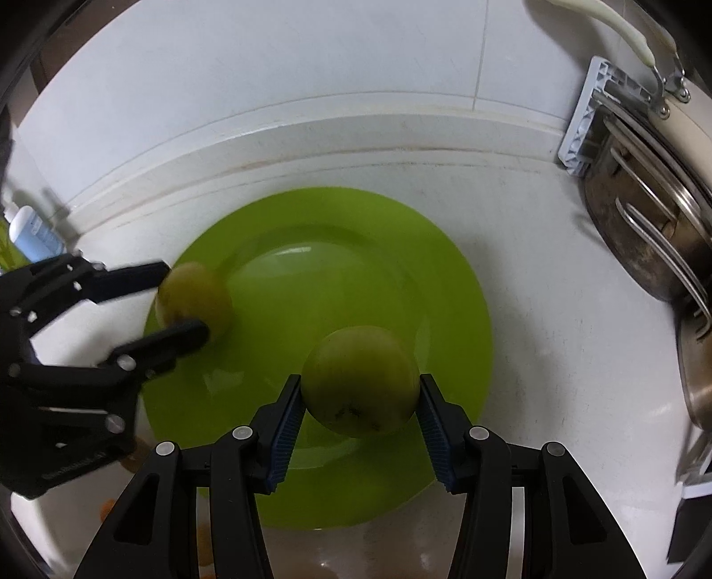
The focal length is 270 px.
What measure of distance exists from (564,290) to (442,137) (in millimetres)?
193

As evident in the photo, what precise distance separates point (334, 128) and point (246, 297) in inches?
7.30

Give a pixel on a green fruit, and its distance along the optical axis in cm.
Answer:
[360, 378], 9.0 cm

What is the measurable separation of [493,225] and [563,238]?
75 mm

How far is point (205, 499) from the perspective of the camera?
115 mm

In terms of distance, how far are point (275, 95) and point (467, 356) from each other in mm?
276

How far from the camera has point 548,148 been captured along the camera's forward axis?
0.771ft

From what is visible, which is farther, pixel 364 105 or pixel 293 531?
pixel 364 105

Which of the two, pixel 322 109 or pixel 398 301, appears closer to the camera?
pixel 398 301

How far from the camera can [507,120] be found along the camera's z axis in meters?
0.216

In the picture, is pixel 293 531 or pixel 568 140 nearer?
pixel 293 531

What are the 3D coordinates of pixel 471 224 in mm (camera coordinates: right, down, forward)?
(89, -66, 201)

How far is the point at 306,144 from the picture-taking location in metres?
0.242

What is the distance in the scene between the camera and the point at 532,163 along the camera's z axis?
0.248 metres

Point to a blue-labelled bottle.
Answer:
(29, 226)

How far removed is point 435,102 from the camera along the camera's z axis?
214mm

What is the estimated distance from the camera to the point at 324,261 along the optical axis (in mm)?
181

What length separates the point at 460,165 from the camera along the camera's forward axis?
240 mm

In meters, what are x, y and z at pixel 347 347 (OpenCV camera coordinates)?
(-0.004, 0.015, 0.095)
